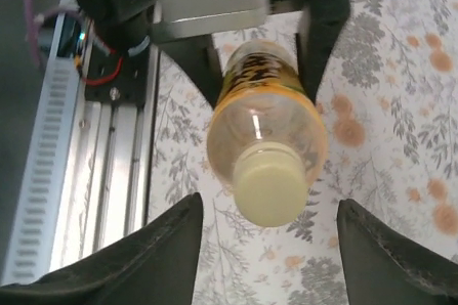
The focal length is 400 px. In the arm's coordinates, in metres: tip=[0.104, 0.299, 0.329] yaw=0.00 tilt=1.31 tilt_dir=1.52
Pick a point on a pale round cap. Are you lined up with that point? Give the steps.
Pale round cap: at (271, 189)
Spot straight below the gripper: (262, 217)
Error right in the image ≈ 0.002 m
Error up in the image ≈ 0.009 m
Image right, in the arm's axes = (cos(yaw), sin(yaw)) = (cos(0.00), sin(0.00)) = (1.000, 0.000)
Image up, in the arm's axes = (-sin(yaw), cos(yaw)) = (0.000, 1.000)
Move = error right × image right + error up × image up = 0.002 × (1.000, 0.000) + 0.009 × (0.000, 1.000) = (0.002, 0.009) m
Goal = tip + move = (0.104, 0.299) + (0.002, 0.009) = (0.106, 0.308) m
Length of the move = √(0.002² + 0.009²) = 0.009 m
Lined up (within 0.02 m)? 0.009 < 0.02, so yes
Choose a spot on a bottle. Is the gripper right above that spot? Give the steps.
Bottle: at (266, 138)
Spot straight below the gripper: (262, 217)
Error right in the image ≈ 0.003 m
Error up in the image ≈ 0.039 m
Image right, in the arm's axes = (cos(yaw), sin(yaw)) = (cos(0.00), sin(0.00)) = (1.000, 0.000)
Image up, in the arm's axes = (-sin(yaw), cos(yaw)) = (0.000, 1.000)
Move = error right × image right + error up × image up = 0.003 × (1.000, 0.000) + 0.039 × (0.000, 1.000) = (0.003, 0.039) m
Goal = tip + move = (0.104, 0.299) + (0.003, 0.039) = (0.107, 0.338) m
Length of the move = √(0.003² + 0.039²) = 0.039 m
Lined up (within 0.02 m)? 0.039 ≥ 0.02, so no
